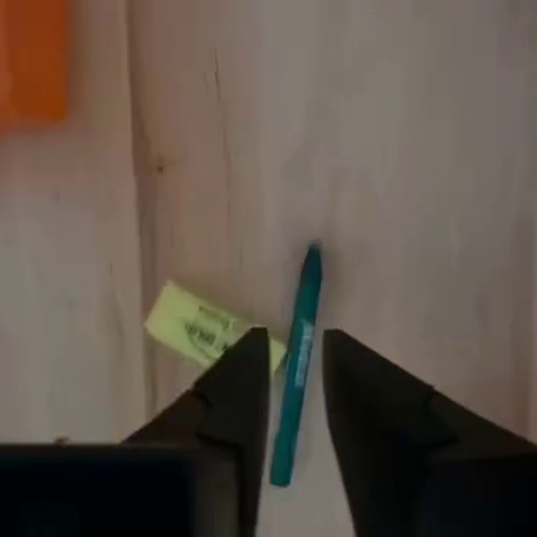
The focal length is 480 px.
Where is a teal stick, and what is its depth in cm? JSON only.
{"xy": [311, 275], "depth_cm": 16.9}
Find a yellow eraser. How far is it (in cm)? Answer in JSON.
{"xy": [199, 328], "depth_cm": 17.3}
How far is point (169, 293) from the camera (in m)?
0.175
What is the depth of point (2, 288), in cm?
18.3
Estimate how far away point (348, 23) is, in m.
0.166
